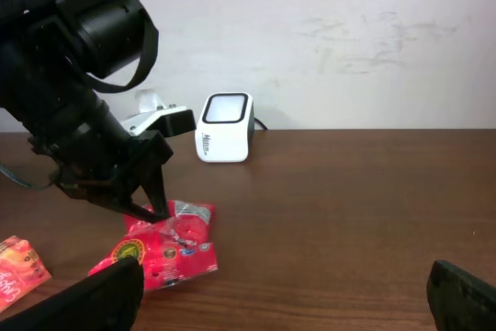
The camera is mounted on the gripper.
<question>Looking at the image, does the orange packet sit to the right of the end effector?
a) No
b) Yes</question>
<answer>a)</answer>
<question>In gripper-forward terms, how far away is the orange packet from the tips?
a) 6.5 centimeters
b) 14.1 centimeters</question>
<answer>b)</answer>
